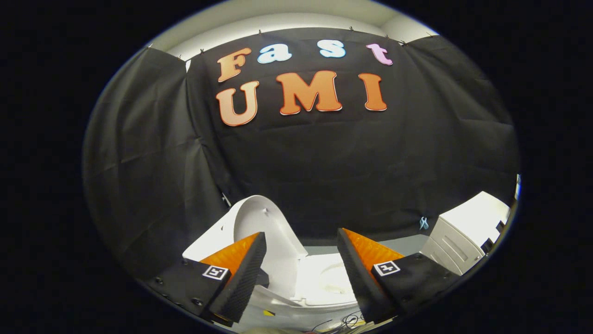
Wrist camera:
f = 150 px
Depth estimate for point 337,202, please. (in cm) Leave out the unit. 106
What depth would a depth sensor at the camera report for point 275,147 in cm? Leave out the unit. 96
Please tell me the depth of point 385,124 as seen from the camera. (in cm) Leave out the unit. 85
